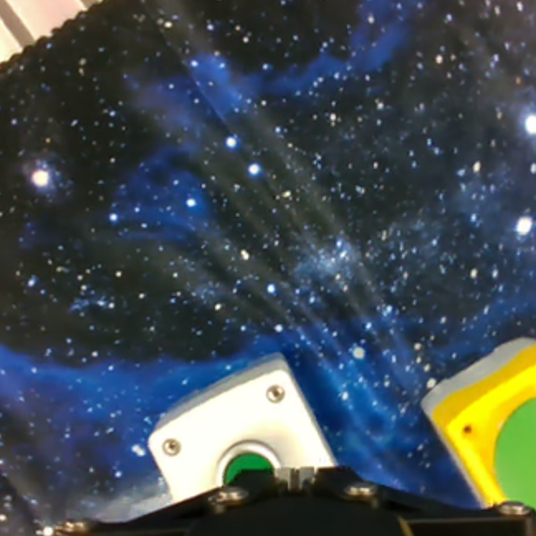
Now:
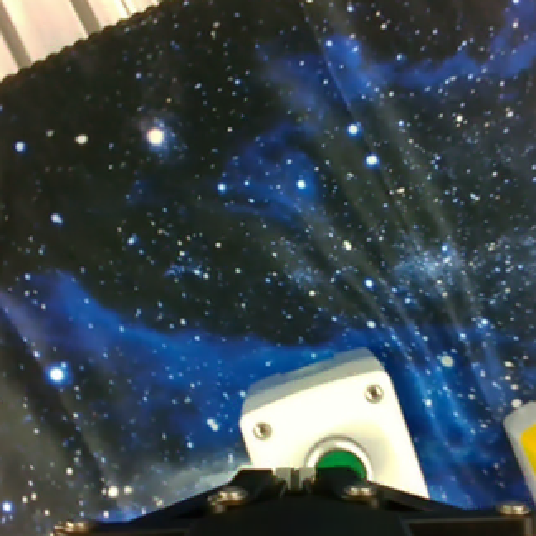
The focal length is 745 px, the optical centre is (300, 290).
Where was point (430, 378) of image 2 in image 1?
[344, 371]
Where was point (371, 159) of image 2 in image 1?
[254, 168]
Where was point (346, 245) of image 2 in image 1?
[244, 255]
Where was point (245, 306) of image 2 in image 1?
[154, 329]
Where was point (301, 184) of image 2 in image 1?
[191, 202]
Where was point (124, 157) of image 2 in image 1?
[13, 203]
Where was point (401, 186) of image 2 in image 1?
[286, 189]
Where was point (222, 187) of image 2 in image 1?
[114, 217]
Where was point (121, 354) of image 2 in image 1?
[37, 395]
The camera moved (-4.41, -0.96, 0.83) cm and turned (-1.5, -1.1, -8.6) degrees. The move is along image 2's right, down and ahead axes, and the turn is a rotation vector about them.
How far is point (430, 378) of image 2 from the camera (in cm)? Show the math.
Same point in image 1: (344, 371)
Lens distortion: small
Corrected for the turn = (344, 371) rotated by (1.5, 1.1, 8.6) degrees = (347, 358)
Shift in x = 347 - 430 = -83 px
Pixels from centre = 347 - 300 = 47 px
Depth = (focal length * move right - pixels from centre * move ahead) / shift = (745 * (-4.41) - 47 * 0.83) / (-83) = (-3285.45 - 39.01) / (-83) = -3324.46 / (-83) = 40.1 cm
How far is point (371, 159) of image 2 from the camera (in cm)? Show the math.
Same point in image 1: (254, 168)
Lens distortion: small
Corrected for the turn = (254, 168) rotated by (1.5, 1.1, 8.6) degrees = (288, 144)
Shift in x = 288 - 371 = -83 px
Pixels from centre = 288 - 300 = -12 px
Depth = (focal length * move right - pixels from centre * move ahead) / shift = (745 * (-4.41) - (-12) * 0.83) / (-83) = (-3285.45 - (-9.96)) / (-83) = -3275.49 / (-83) = 39.5 cm
